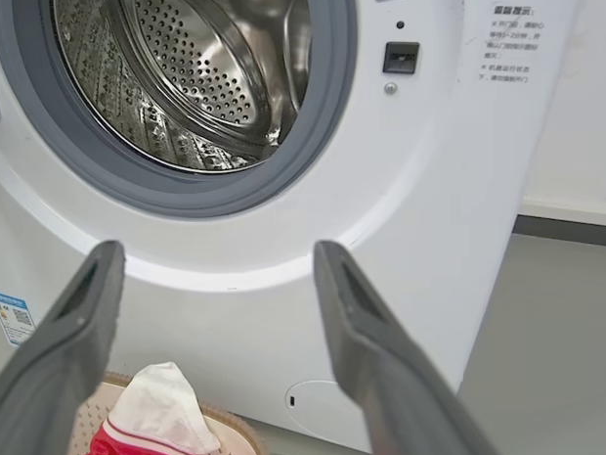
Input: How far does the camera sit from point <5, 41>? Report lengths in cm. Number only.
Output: 42.5
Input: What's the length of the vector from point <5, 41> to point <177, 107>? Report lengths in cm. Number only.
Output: 41.2
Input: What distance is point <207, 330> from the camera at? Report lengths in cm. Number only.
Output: 54.8
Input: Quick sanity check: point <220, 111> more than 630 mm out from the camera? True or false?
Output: True
